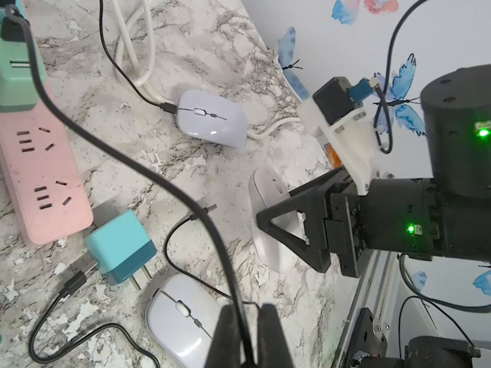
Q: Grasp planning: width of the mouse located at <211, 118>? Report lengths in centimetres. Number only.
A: 5.8
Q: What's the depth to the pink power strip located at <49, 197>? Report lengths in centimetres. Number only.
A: 22.0
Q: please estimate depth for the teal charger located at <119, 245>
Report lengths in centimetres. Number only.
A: 24.4
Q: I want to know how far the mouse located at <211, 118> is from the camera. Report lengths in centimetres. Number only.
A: 36.9
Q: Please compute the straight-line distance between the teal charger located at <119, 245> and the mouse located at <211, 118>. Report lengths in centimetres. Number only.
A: 17.8
